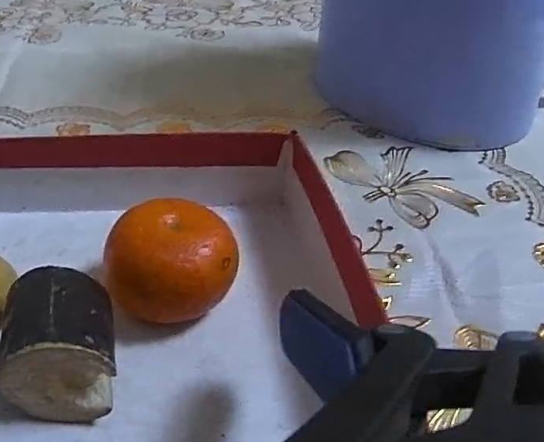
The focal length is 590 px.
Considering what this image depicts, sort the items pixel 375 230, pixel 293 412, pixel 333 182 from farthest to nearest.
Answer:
pixel 333 182 > pixel 375 230 > pixel 293 412

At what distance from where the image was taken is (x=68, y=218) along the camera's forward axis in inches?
9.26

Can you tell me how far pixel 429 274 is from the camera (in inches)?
9.32

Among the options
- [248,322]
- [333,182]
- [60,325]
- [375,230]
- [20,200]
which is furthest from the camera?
[333,182]

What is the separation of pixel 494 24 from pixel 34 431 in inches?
11.12

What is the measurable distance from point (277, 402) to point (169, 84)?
23.2 centimetres

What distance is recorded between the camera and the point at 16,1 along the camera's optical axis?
0.469 m

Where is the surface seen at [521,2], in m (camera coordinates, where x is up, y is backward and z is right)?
(0.110, -0.287, 0.141)

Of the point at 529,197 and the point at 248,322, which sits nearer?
the point at 248,322

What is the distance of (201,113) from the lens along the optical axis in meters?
0.327

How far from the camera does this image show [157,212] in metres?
0.193

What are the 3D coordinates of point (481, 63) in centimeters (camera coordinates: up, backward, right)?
(7.9, -30.0, 11.7)

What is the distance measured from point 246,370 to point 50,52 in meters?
0.292

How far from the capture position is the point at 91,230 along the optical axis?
231 millimetres

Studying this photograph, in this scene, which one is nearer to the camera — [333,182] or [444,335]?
[444,335]

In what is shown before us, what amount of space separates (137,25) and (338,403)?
413 millimetres

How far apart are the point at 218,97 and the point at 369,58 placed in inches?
3.64

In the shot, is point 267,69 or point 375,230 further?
point 267,69

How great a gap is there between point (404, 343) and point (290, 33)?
0.381m

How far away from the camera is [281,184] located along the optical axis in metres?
0.253

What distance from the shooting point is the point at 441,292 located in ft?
0.751

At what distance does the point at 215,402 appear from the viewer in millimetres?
178

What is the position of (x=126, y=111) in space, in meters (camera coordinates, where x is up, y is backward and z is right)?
(0.061, -0.322, -0.081)
